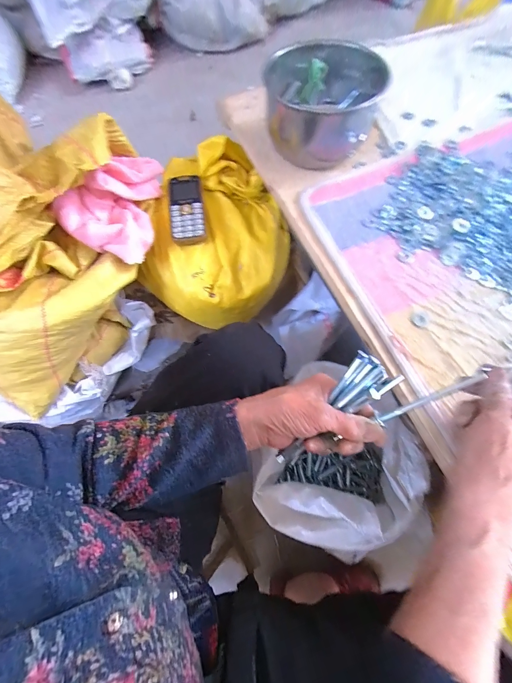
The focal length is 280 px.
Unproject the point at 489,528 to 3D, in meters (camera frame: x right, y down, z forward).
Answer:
(0.162, 0.130, 0.194)

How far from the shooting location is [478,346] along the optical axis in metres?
0.321

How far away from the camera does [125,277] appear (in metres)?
0.423

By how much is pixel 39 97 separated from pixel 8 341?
1.477 metres

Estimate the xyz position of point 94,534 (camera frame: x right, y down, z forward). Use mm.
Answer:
(-134, 160, 232)

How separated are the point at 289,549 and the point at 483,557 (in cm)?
63.5

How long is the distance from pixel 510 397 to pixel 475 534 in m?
0.110

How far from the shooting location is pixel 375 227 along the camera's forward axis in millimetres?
390

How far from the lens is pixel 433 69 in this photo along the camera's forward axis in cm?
54.6

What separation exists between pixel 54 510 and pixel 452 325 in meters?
0.430

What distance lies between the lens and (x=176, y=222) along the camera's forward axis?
1.478 ft

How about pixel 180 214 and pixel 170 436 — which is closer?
pixel 170 436

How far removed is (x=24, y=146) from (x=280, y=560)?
106.2 centimetres

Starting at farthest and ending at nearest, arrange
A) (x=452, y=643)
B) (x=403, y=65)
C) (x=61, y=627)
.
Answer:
(x=403, y=65), (x=452, y=643), (x=61, y=627)

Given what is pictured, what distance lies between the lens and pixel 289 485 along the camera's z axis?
43.7 centimetres

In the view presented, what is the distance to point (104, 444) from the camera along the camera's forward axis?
290 mm

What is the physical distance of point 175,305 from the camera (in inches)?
19.20

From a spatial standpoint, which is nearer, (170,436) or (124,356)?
(170,436)

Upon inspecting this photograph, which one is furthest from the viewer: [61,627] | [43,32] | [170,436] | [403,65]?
[43,32]

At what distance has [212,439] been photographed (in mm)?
282

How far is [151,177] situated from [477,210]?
49.8cm

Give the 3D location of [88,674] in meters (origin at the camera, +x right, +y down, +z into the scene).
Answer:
(-0.102, 0.203, 0.170)

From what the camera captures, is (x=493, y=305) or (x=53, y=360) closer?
(x=493, y=305)
